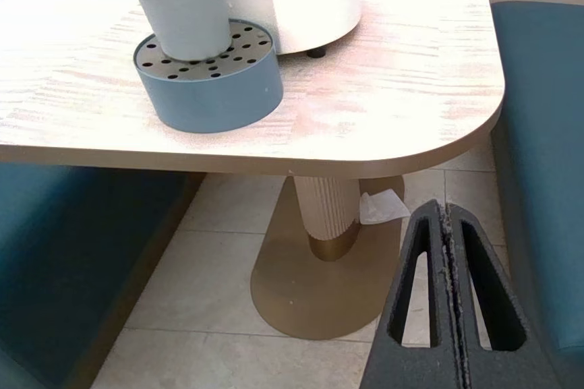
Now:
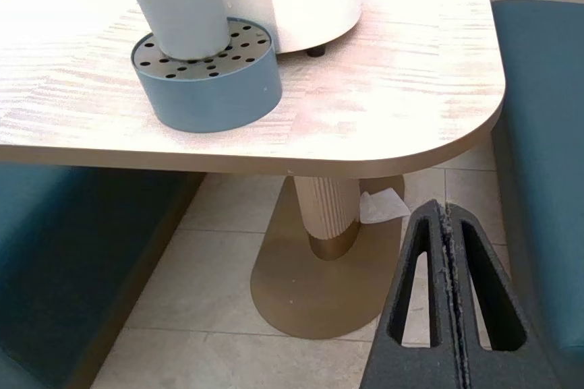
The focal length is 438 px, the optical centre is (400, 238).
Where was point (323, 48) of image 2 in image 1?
[324, 50]
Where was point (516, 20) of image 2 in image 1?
[515, 22]
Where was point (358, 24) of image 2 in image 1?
[358, 25]
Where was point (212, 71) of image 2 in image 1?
[214, 72]
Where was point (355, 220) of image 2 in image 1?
[355, 220]
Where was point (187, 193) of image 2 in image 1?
[187, 194]
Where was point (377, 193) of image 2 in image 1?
[377, 194]
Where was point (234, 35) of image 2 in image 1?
[235, 36]
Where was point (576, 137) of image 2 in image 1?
[575, 138]
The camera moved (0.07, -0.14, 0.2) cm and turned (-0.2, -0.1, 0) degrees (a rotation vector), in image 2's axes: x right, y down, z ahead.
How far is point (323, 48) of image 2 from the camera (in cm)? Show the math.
In image 1: (324, 50)
Lens distortion: small
Without the rotation = (324, 50) rotated by (0.2, 0.1, 0) degrees = (325, 48)
Disparity in x = 325 − 323 = 2 px, too small to triangulate
Depth by eye ≈ 47.5 cm
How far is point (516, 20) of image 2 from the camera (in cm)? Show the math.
In image 1: (515, 22)
Lens distortion: small
Without the rotation = (515, 22) rotated by (0.2, 0.1, 0) degrees = (516, 20)
Disparity in x = 516 − 516 = 0 px, too small to triangulate
Depth by eye ≈ 119.0 cm
